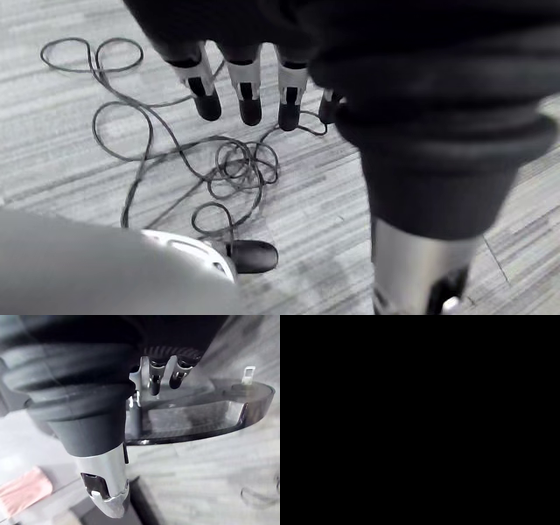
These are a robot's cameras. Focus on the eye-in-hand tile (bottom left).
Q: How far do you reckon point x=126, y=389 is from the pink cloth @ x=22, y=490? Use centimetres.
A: 138.5
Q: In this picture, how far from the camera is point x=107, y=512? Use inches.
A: 4.2
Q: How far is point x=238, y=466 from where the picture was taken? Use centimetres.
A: 57.6
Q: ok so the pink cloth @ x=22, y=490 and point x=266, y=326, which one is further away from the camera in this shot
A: pink cloth @ x=22, y=490
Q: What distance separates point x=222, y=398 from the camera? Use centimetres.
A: 18.2
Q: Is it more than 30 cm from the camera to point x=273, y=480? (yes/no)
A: yes
